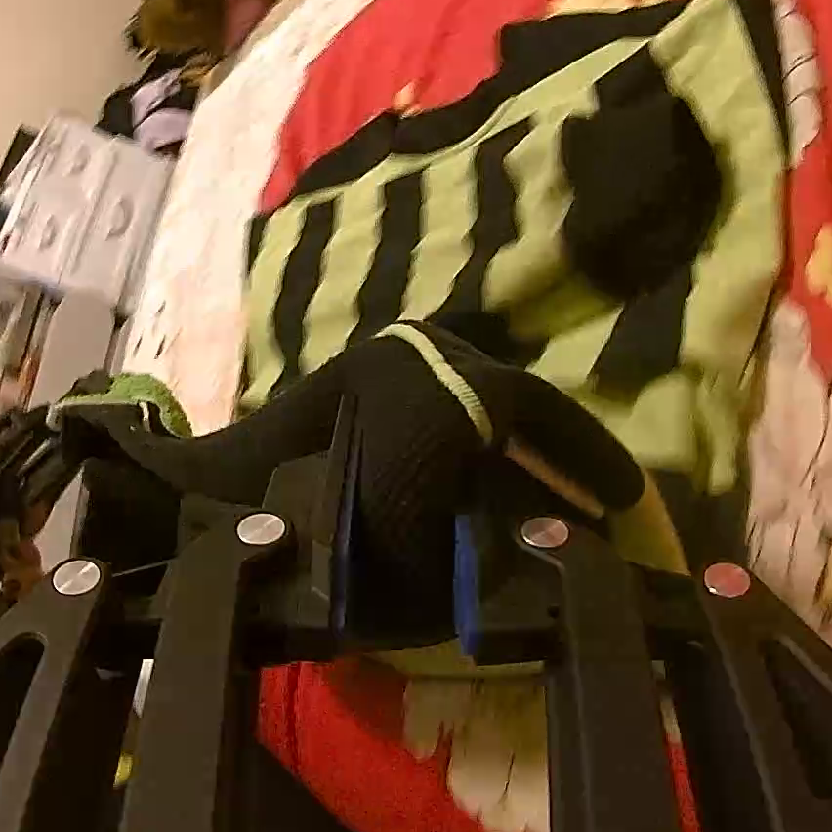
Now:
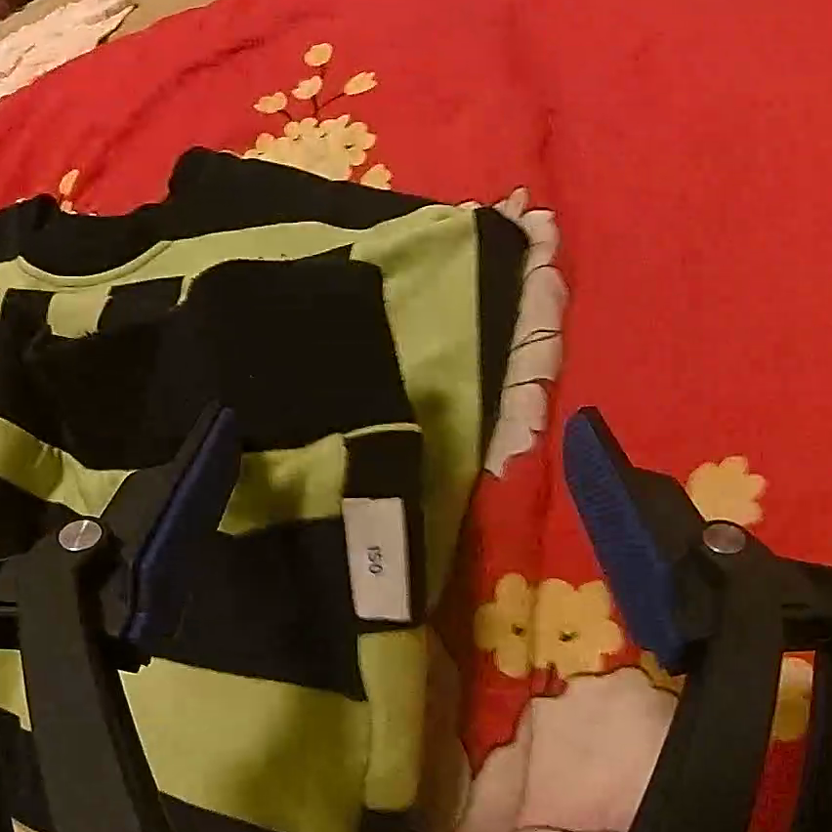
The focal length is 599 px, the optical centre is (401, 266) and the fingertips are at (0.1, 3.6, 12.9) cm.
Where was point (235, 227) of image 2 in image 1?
[560, 67]
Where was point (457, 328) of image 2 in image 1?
[741, 72]
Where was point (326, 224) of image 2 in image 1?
[627, 38]
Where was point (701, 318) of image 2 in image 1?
out of view
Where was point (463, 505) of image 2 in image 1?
[780, 192]
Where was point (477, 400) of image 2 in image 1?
[770, 117]
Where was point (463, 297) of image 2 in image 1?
[739, 50]
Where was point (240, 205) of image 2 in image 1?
[558, 51]
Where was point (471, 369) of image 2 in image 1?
[759, 96]
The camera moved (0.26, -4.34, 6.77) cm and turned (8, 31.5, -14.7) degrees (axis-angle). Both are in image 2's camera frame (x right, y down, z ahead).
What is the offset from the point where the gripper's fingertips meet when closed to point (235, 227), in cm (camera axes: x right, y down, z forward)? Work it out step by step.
Same point in image 1: (560, 67)
Lens distortion: too large to triangulate
Estimated depth ≈ 25.0 cm
Right of the camera ≈ -7.1 cm
Down from the camera ≈ -1.7 cm
From the fingertips = (right, down, depth) − fingertips = (-7.1, -1.7, 25.0) − (0.1, 3.6, 12.9) = (-7.2, -5.3, 12.1) cm
Would closing now pinch that exact spot? no
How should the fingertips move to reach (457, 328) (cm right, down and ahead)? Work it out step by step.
Same point in image 1: (741, 72)
Lens distortion: too large to triangulate
Estimated depth ≈ 18.3 cm
Right of the camera = (x − centre x) × depth ÷ focal length = (457 − 401) × 18.3 ÷ 599 = 1.7 cm
Down from the camera = (y − centre y) × depth ÷ focal length = (328 − 266) × 18.3 ÷ 599 = 1.9 cm
From the fingertips = (right, down, depth) − fingertips = (1.7, 1.9, 18.3) − (0.1, 3.6, 12.9) = (1.6, -1.7, 5.4) cm
Would closing now pinch that exact spot? no
